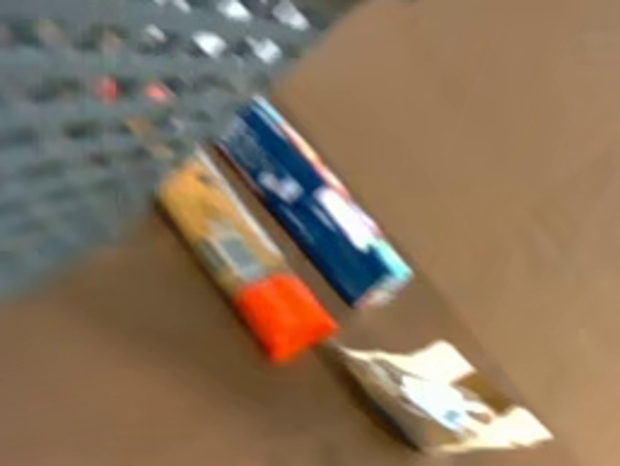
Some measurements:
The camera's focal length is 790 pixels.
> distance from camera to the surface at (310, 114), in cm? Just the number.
113.3
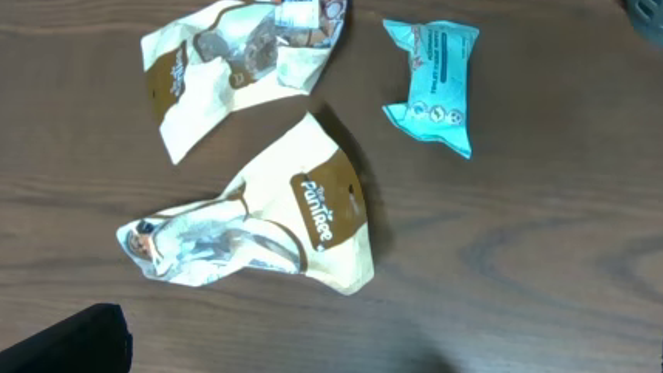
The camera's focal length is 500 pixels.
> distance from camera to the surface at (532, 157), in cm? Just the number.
41.3
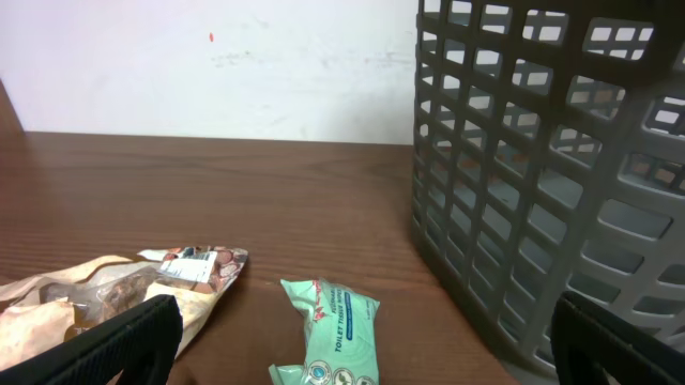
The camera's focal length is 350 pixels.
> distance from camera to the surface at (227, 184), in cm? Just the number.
47.8
